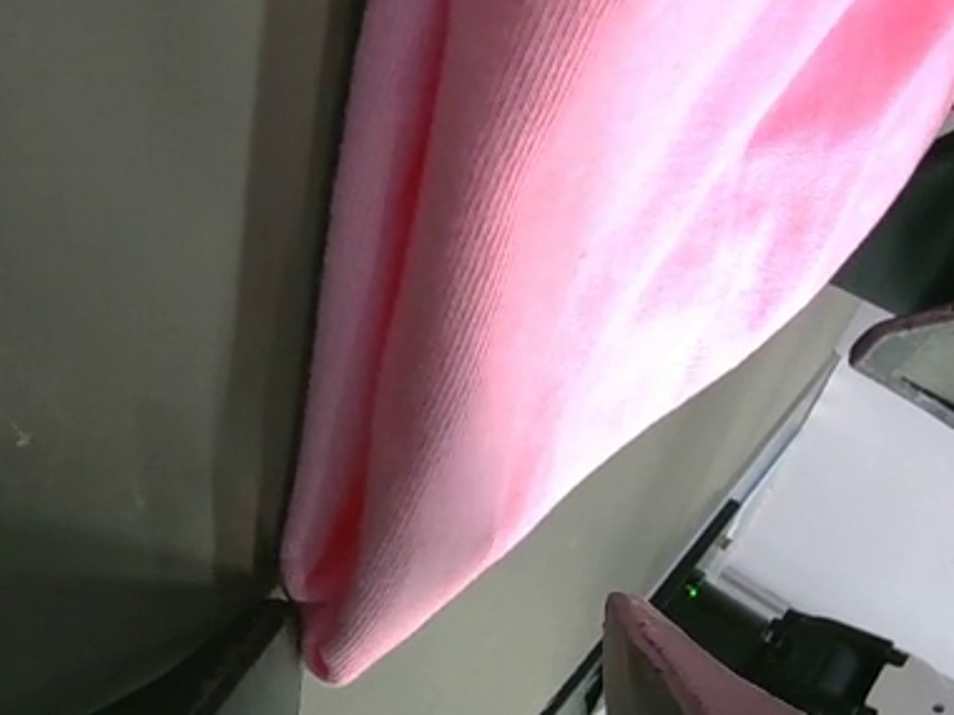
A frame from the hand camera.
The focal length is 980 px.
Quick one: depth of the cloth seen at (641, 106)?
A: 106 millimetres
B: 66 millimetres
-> A: 106 millimetres
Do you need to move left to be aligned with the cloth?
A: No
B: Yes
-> A: No
